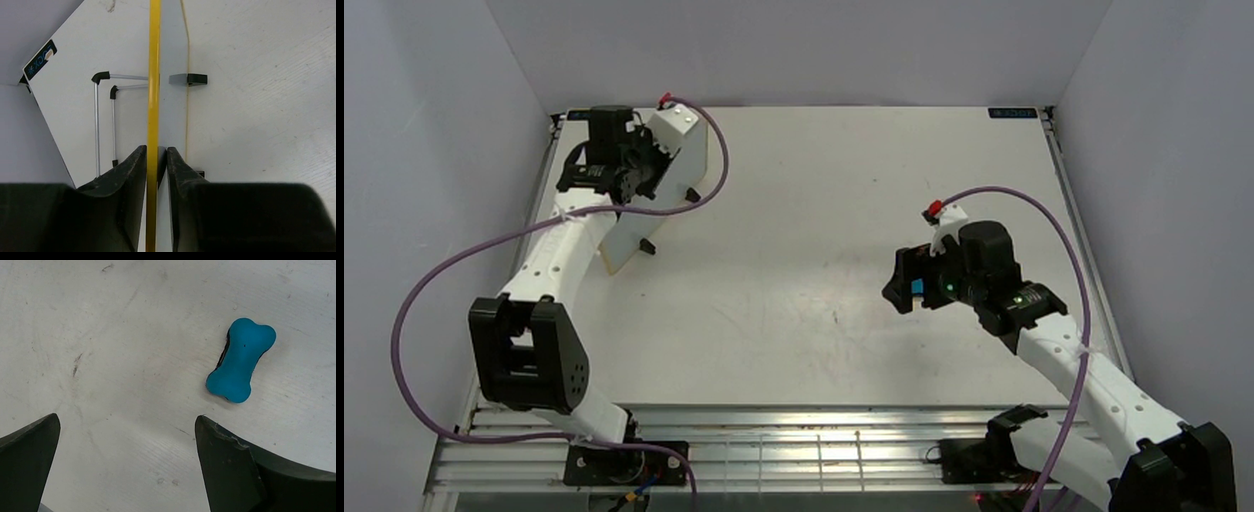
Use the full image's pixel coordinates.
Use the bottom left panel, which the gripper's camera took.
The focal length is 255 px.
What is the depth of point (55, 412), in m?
0.292
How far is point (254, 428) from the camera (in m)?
0.237
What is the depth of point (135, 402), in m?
0.267
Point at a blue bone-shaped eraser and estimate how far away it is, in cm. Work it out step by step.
Position in the image: (241, 360)
Edge pixels: (224, 397), (256, 324)
Size in pixels = √((256 - 224)² + (397 - 324)²) = 80 px
Real size ≈ 6.9 cm
Depth = focal length × real size / size in pixels = 255 × 6.9 / 80 = 22.0 cm
